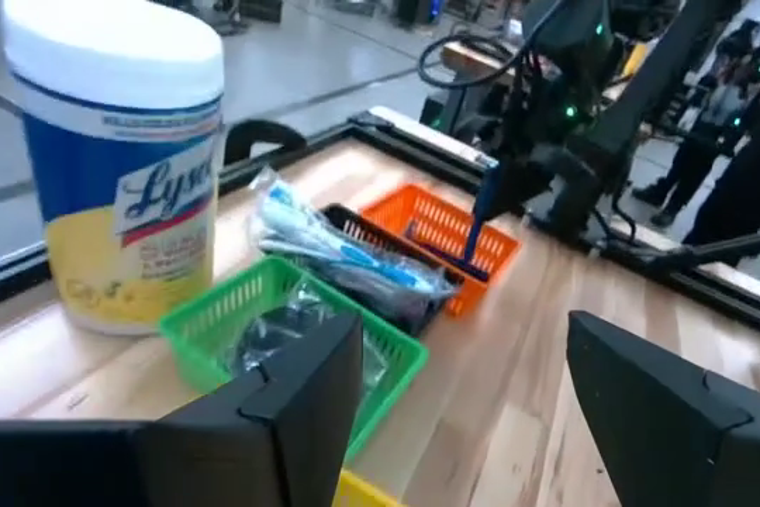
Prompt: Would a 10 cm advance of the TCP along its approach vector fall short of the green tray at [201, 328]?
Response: yes

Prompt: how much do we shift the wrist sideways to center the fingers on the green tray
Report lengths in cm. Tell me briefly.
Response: Close to 17 cm to the left.

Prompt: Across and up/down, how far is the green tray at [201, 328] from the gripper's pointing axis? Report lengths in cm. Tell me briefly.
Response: Move 17 cm to the left and 10 cm down.

